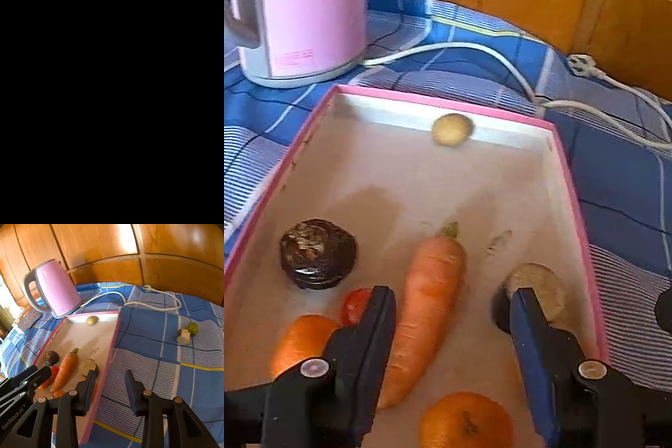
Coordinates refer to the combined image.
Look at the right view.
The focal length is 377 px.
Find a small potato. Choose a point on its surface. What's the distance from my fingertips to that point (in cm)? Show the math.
Where the fingertips would meet: pixel (450, 295), depth ≈ 13.1 cm
Small potato: pixel (450, 129), depth ≈ 29.2 cm
Forward = object depth - fingertip depth = 29.2 - 13.1 = 16.1 cm
Right of the fingertips ≈ 0.0 cm
Down from the fingertips ≈ -8.7 cm
Distance = sqrt(forward^2 + right^2 + down^2) = sqrt(16.1^2 + 0.0^2 + (-8.7)^2) = 18.3 cm
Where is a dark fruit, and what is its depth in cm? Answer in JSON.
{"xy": [318, 254], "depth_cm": 18.4}
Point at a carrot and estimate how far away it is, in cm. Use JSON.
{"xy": [429, 297], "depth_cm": 17.6}
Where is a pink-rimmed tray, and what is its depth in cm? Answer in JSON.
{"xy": [521, 199], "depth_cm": 27.2}
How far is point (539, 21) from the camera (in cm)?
45.8
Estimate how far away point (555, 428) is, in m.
0.063
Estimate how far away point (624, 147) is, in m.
0.333
